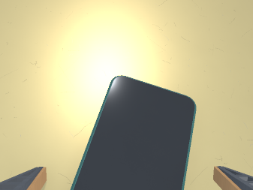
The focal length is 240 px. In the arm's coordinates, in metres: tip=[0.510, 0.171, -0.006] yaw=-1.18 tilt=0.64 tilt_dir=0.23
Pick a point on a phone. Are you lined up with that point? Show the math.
Phone: pixel (133, 159)
Going straight down, the gripper lands at: (129, 173)
Error right in the picture ≈ 0.003 m
Error up in the picture ≈ 0.010 m
Picture right, in the arm's axes = (cos(yaw), sin(yaw)) = (cos(-1.18), sin(-1.18)) = (0.381, -0.925)
Picture up, in the arm's axes = (-sin(yaw), cos(yaw)) = (0.925, 0.381)
Move = error right · picture right + error up · picture up = 0.003 · (0.381, -0.925) + 0.010 · (0.925, 0.381) = (0.010, 0.001) m
Goal = tip + move = (0.510, 0.171) + (0.010, 0.001) = (0.520, 0.172) m
Length of the move = √(0.010² + 0.001²) = 0.010 m
Lined up (within 0.02 m)? 0.010 < 0.02, so yes
